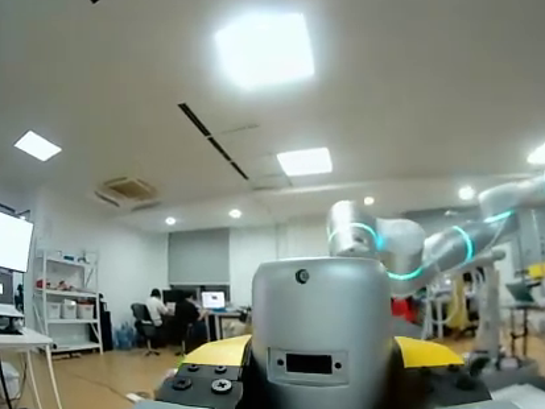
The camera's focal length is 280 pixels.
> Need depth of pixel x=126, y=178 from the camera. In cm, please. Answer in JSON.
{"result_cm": 363.5}
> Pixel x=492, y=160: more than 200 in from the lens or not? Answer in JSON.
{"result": false}
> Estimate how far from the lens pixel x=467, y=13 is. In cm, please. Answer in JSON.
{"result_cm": 121.0}
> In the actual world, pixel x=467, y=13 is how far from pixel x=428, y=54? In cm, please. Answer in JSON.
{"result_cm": 49.5}
